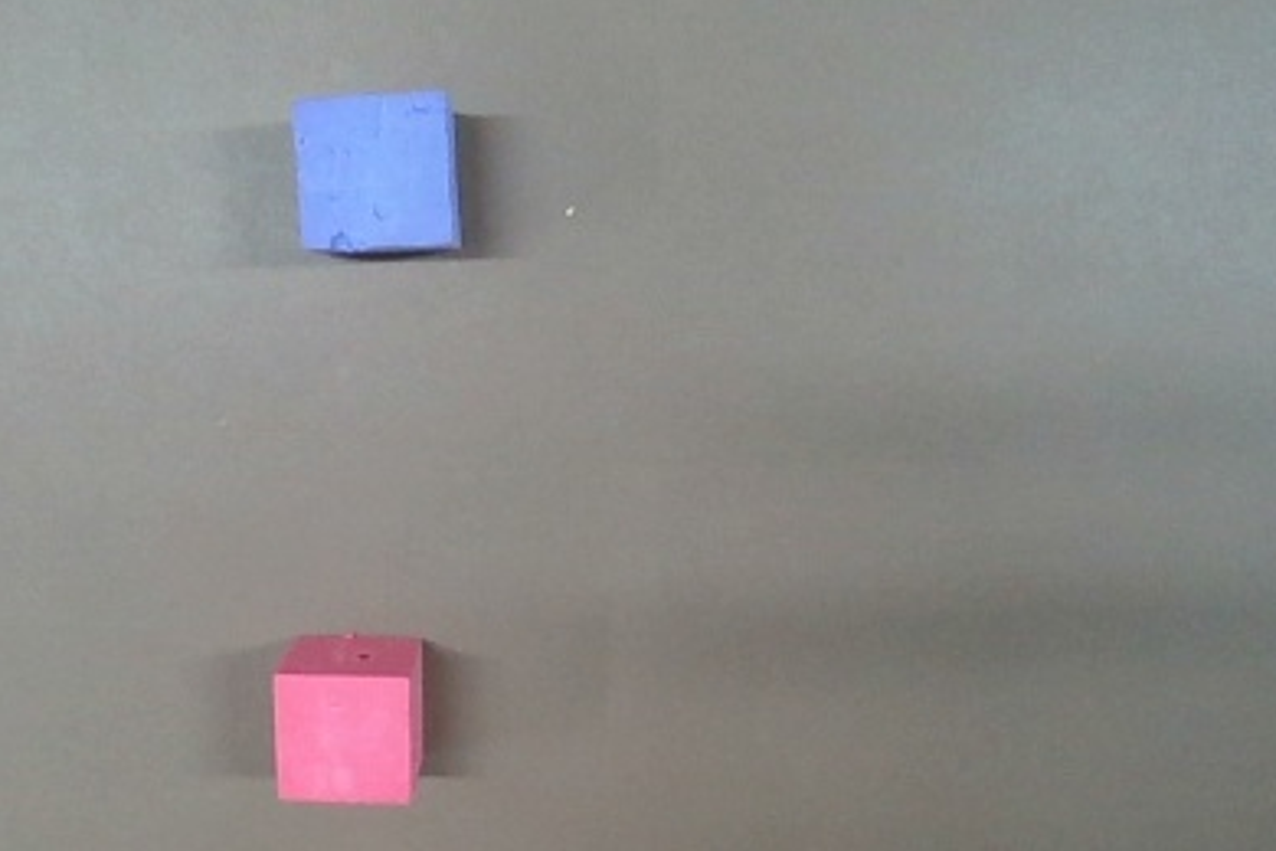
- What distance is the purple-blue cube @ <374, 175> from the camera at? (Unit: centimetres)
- Maybe 49.8 centimetres.
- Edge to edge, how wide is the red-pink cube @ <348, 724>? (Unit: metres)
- It measures about 0.066 metres.
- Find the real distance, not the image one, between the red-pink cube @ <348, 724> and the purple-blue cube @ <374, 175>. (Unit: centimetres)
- My estimate is 22.9 centimetres.
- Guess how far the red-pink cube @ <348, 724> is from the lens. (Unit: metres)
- Maybe 0.551 metres.
